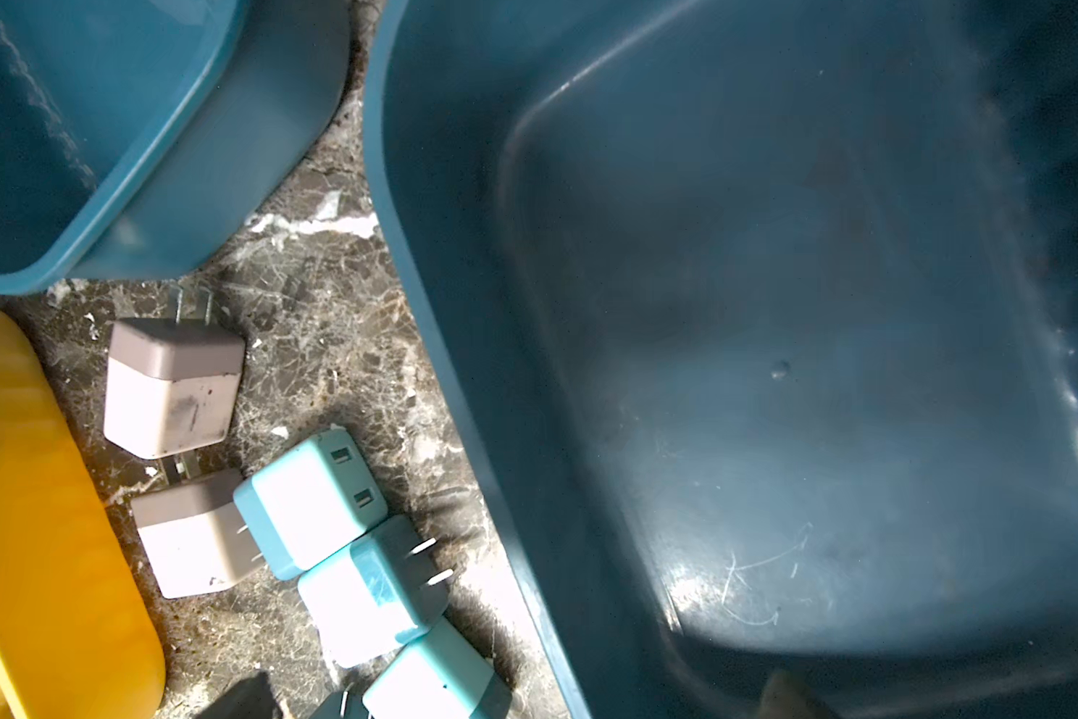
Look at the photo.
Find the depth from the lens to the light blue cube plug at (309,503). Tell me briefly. I'd estimate 0.185 metres.
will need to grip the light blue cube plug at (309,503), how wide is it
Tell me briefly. roughly 0.050 metres
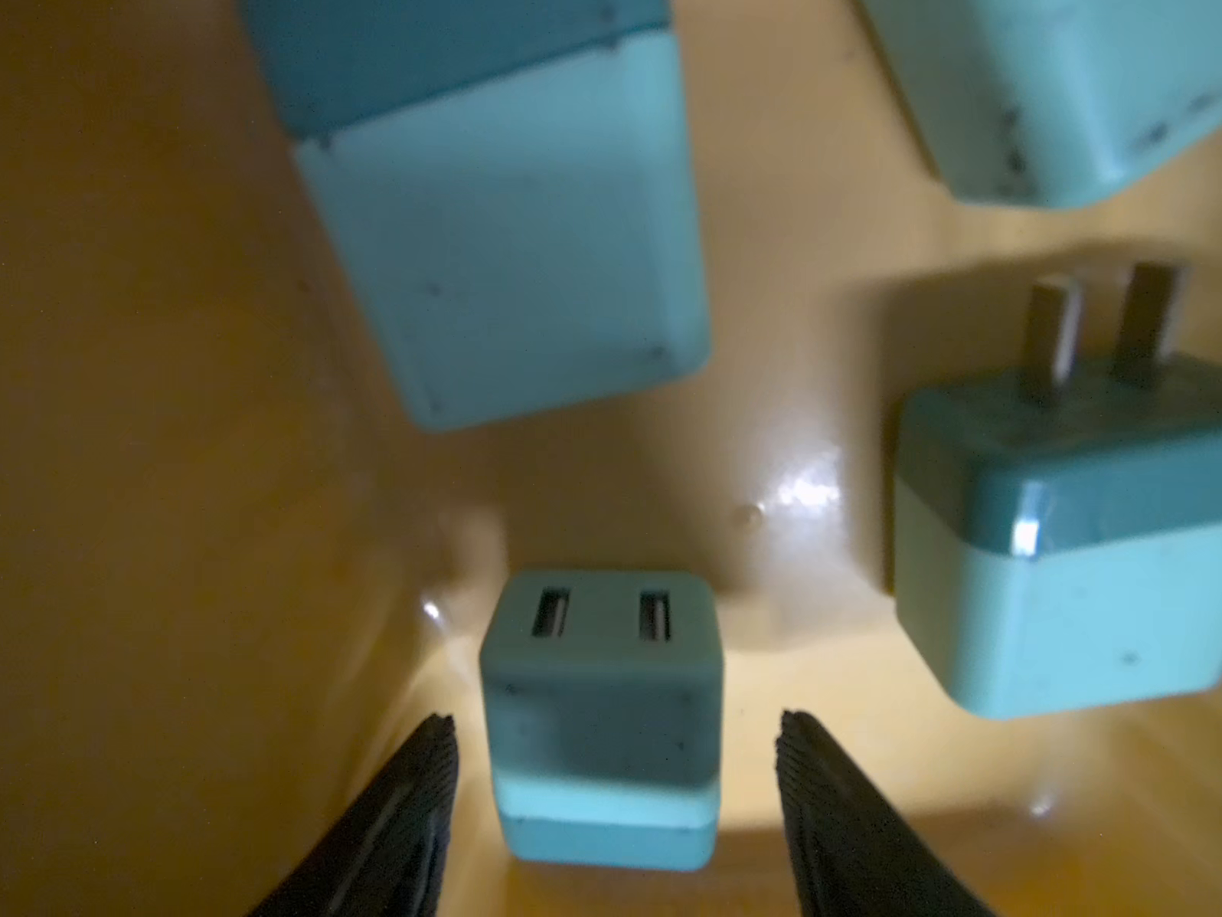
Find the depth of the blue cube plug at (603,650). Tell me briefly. I'd estimate 0.083 metres.
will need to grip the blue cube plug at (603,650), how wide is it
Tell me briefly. roughly 0.038 metres
